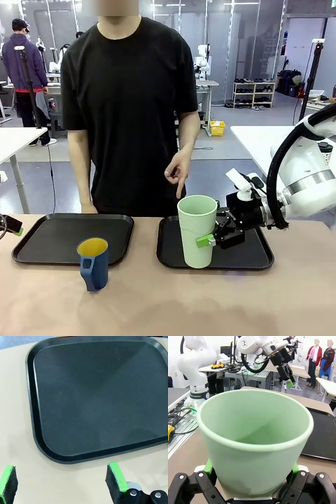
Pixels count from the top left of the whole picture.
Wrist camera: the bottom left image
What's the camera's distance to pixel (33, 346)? Approx. 30.8 centimetres.
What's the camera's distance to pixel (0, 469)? Approx. 24.5 centimetres.
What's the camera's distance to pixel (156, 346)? Approx. 36.3 centimetres.
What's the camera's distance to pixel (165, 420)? Approx. 30.9 centimetres.
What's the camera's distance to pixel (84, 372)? Approx. 31.4 centimetres.
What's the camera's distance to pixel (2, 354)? Approx. 30.7 centimetres.
